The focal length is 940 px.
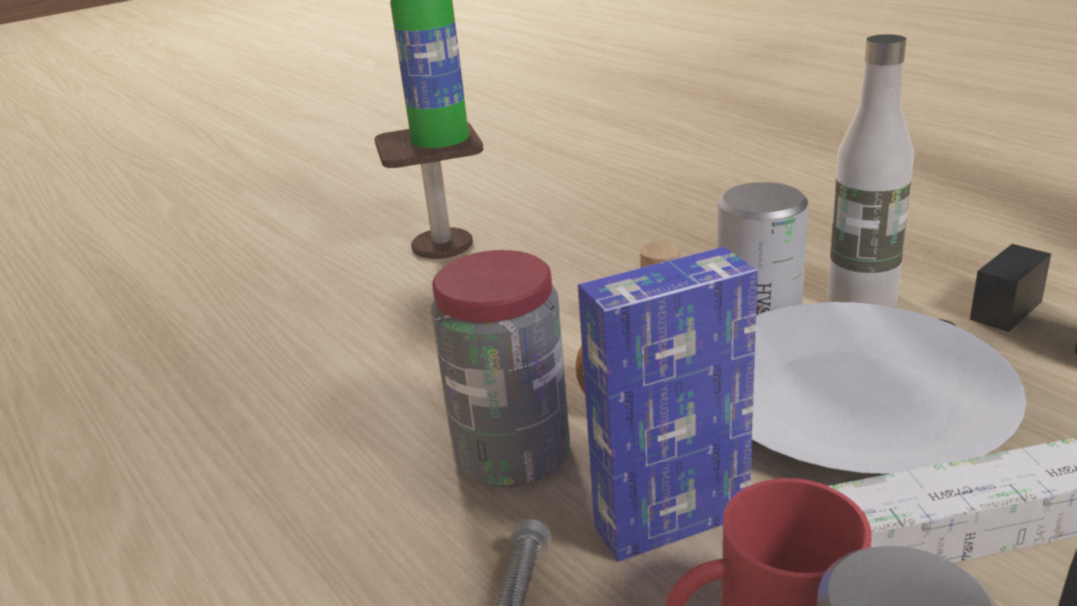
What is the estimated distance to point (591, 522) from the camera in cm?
61.9

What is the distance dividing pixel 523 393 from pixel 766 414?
19.6cm

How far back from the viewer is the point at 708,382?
54.8 centimetres

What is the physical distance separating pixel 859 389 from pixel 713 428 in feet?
0.678

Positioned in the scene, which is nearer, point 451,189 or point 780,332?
point 780,332

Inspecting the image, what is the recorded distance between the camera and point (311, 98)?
157.8 centimetres

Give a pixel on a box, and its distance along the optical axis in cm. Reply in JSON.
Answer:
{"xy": [668, 396], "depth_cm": 54.1}

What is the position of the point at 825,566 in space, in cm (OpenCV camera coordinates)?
(16.0, 14.7, 52.4)

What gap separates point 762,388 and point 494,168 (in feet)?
1.934

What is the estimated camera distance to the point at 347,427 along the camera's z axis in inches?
28.94

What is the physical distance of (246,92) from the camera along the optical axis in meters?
1.652

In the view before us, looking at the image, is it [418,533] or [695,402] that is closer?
[695,402]

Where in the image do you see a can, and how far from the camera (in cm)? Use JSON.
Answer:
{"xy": [767, 238], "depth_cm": 76.7}

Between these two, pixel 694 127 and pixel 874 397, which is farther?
pixel 694 127

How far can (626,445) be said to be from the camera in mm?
545

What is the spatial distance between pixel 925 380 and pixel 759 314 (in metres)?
0.144

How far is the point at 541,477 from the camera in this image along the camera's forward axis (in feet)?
2.143

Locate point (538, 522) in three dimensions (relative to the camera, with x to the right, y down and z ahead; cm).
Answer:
(0.0, 13.7, 58.8)

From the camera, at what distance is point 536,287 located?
598 mm
